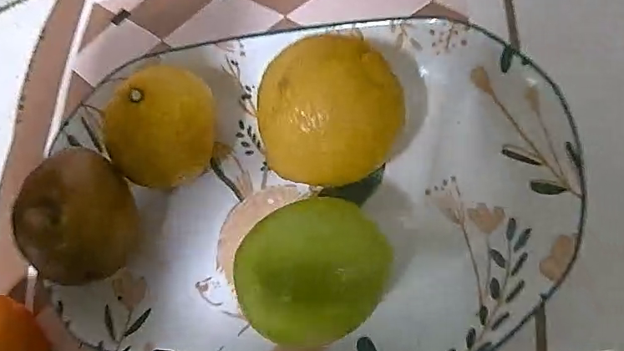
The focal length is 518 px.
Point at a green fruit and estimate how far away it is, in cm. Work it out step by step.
Location: (313, 271)
Edge pixels: (246, 318), (377, 226)
Span in pixels = sqrt((377 - 246)**2 + (318 - 226)**2) = 160 px
Actual span ~ 6.0 cm
Depth = focal length * actual span / span in pixels = 518 * 6.0 / 160 = 19.4 cm
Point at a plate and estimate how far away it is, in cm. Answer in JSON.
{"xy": [540, 114], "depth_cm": 21.5}
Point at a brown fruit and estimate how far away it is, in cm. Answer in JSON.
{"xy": [75, 216], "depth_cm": 19.7}
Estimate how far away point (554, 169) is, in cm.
21.0
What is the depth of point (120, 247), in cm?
21.8
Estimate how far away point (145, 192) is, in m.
0.257
